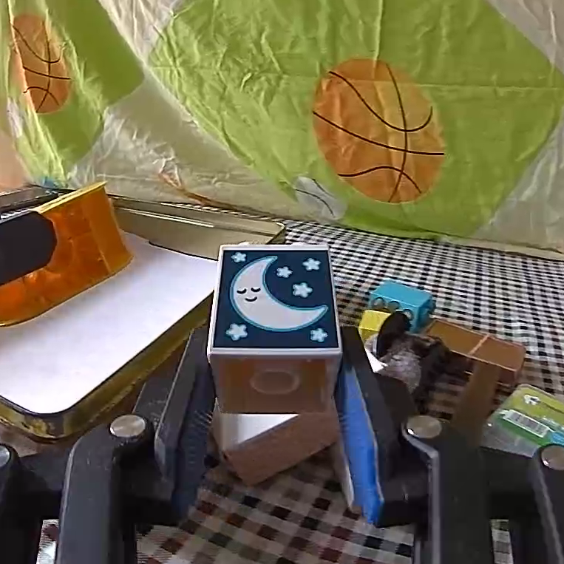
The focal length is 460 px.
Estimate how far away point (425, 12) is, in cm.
44.0
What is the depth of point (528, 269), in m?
0.446
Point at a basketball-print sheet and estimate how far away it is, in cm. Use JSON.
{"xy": [514, 1], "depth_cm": 40.6}
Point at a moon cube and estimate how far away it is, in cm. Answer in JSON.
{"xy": [272, 325], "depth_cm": 10.5}
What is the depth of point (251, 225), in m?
0.397
